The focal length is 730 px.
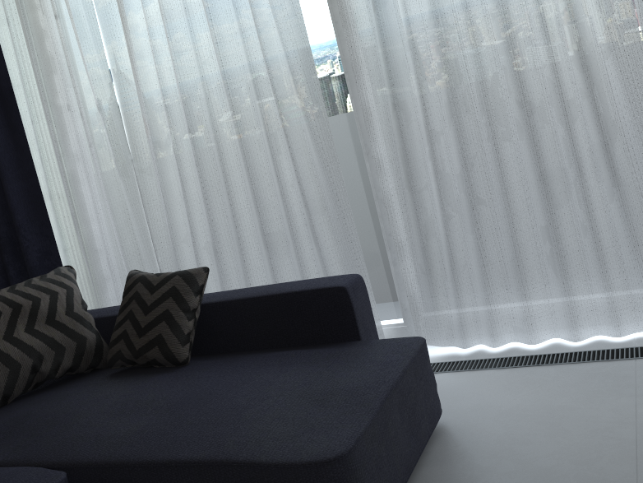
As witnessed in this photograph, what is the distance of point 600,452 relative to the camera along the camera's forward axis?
2143 mm

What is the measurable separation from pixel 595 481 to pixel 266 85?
210 cm

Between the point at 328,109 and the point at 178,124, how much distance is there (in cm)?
78

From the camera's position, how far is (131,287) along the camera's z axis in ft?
9.72

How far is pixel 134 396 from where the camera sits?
2.50 meters

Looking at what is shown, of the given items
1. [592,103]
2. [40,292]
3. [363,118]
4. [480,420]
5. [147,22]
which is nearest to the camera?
[480,420]

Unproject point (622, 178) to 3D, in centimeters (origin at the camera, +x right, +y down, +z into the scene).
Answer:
(112, -24, 273)

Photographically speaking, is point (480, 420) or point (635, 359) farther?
point (635, 359)

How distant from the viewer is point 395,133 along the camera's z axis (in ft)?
10.1

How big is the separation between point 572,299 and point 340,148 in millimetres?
1177

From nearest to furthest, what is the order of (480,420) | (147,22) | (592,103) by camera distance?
(480,420) → (592,103) → (147,22)

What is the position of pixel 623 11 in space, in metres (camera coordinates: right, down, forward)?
(1.11, -0.84, 2.60)

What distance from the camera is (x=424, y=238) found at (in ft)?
10.1

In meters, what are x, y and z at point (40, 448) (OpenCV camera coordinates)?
(-0.86, 0.63, 2.30)

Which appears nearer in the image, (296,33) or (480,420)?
(480,420)

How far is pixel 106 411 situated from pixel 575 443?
146 cm

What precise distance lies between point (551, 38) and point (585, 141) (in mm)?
418

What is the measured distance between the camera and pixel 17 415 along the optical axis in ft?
8.58

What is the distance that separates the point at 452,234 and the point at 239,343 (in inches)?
38.5

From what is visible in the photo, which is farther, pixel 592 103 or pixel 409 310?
pixel 409 310

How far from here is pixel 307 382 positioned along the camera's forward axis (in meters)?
2.31

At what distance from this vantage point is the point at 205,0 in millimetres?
3241

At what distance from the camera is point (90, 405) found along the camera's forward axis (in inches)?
98.6
